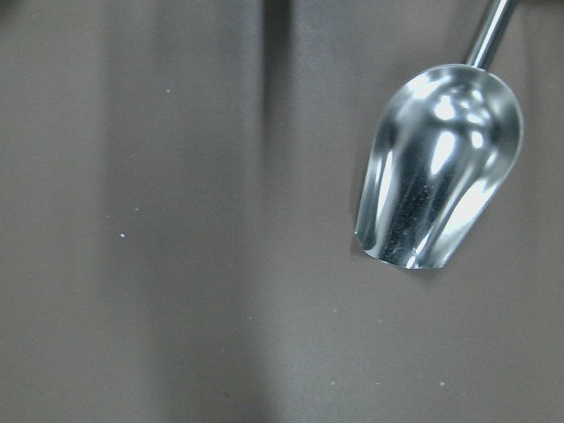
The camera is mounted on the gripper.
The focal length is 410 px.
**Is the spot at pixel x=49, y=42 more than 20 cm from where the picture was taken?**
yep

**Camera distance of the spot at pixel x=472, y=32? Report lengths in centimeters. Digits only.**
32.1

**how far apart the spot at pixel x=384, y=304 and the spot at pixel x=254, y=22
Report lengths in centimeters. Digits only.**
24.4

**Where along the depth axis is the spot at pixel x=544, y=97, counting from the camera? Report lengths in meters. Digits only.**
0.320

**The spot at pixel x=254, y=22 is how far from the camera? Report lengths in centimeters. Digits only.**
32.3

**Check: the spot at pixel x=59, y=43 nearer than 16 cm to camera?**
nope

